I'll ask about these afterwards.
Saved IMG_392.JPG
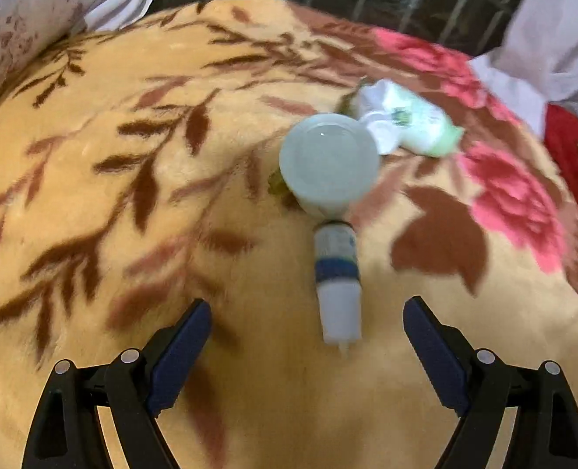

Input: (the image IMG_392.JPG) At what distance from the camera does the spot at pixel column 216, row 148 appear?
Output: The spot at pixel column 216, row 148 sits about 17.1 cm away.
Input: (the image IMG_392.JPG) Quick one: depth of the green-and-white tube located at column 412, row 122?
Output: 17.9 cm from the camera.
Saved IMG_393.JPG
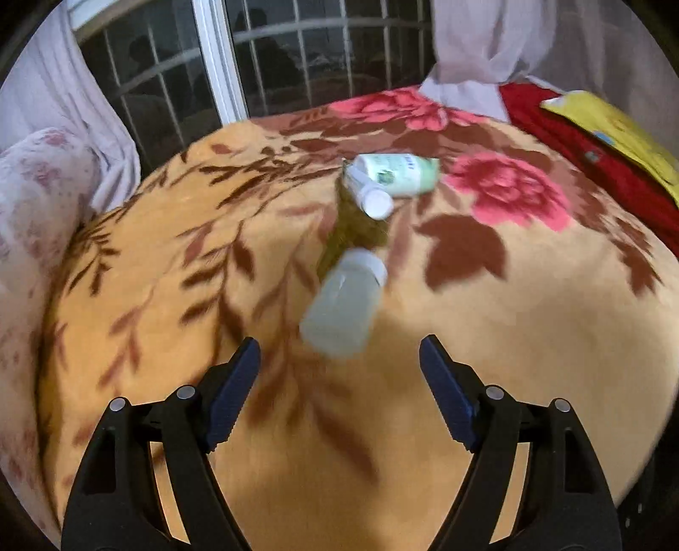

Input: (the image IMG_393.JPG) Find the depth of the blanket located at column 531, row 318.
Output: It's roughly 16.5 cm from the lens.
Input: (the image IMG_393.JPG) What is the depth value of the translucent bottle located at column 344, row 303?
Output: The depth is 16.0 cm.
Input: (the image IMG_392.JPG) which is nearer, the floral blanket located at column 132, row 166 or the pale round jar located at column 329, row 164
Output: The closer one is the pale round jar.
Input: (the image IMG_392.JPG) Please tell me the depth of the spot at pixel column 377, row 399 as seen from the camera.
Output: I'd estimate 11.1 cm.
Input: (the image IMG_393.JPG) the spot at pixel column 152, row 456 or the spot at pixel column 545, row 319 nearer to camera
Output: Pretty sure it's the spot at pixel column 152, row 456.
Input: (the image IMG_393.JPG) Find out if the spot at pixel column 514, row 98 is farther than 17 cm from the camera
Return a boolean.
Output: true
